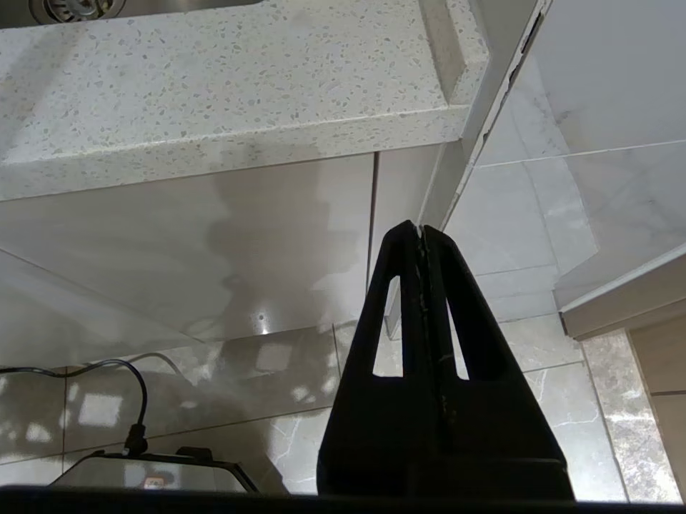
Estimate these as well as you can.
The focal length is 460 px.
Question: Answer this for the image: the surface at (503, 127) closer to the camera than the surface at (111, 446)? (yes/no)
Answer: Yes.

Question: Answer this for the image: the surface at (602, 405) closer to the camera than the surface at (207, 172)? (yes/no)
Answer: No.

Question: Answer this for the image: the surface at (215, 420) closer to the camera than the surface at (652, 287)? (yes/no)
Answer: No.

